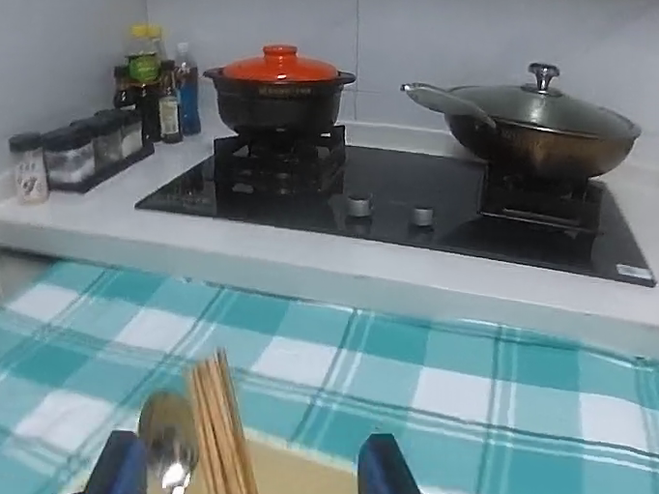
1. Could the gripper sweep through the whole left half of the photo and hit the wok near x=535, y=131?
no
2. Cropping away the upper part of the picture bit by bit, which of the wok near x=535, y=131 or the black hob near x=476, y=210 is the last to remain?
the black hob
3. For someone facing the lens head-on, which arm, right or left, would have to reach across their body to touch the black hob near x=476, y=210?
right
